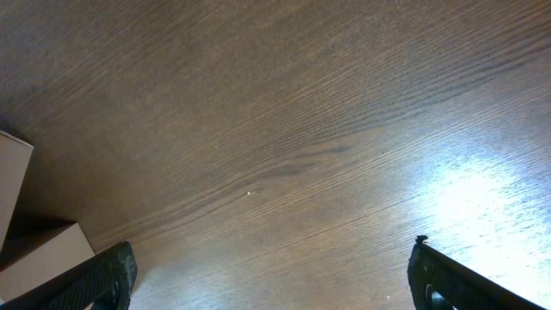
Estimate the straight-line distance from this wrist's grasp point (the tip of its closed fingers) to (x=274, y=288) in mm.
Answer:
270

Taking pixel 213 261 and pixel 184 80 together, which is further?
pixel 213 261

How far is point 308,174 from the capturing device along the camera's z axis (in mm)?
285

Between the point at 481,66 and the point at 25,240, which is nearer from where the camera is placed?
the point at 481,66

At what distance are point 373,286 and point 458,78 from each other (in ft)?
0.765

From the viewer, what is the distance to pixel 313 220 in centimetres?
30.0

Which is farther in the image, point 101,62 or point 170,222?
point 170,222

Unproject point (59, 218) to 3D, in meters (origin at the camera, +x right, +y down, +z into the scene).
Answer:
(-0.265, 0.080, 0.344)

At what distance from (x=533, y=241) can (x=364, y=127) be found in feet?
0.679

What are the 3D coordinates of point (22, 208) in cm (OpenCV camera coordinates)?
(-31.4, 6.9, 34.7)

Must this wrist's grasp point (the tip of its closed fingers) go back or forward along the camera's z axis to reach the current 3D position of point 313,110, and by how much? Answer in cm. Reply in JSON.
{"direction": "forward", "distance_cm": 17.1}

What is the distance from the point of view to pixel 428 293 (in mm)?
84

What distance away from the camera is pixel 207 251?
1.081 feet

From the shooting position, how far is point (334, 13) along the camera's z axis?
0.784ft

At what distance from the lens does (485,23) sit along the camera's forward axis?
227 millimetres

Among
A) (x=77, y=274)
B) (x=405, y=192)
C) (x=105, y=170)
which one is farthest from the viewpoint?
(x=105, y=170)

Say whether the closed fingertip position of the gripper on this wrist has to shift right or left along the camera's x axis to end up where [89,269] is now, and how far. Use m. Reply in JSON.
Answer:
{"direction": "left", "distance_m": 0.048}

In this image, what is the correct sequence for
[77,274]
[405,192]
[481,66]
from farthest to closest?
[405,192] > [481,66] > [77,274]

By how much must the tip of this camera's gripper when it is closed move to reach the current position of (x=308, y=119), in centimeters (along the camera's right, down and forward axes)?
(3.4, -6.8, 17.4)

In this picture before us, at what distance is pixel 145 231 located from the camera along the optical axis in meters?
0.332

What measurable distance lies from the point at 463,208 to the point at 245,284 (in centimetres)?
25.3

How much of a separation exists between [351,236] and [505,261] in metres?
0.158

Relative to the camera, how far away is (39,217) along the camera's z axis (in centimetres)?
34.8

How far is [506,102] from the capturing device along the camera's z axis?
24.2cm

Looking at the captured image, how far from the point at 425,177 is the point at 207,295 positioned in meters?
0.289

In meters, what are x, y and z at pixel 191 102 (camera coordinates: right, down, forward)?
(-0.081, -0.051, 0.279)

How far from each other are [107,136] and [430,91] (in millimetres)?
327
